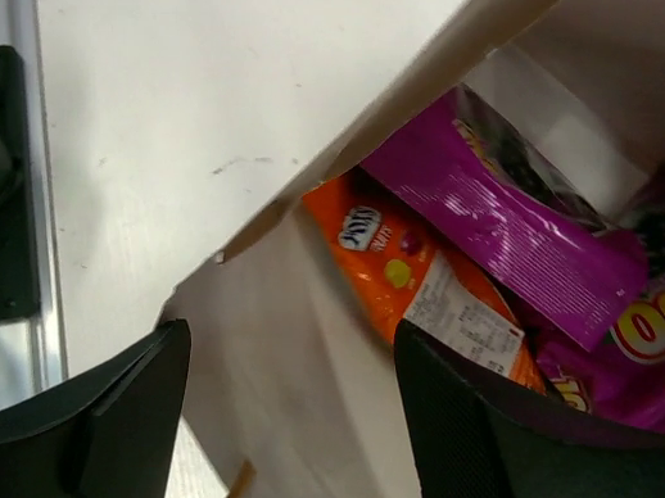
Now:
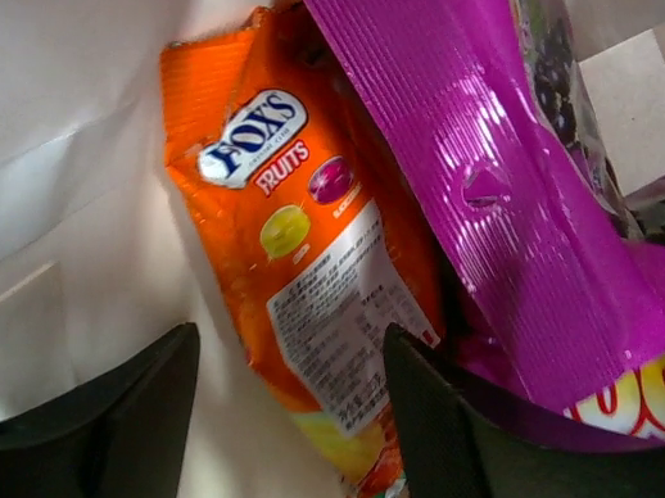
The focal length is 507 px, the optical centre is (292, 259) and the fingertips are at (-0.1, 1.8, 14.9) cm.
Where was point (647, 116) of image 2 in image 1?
[601, 165]
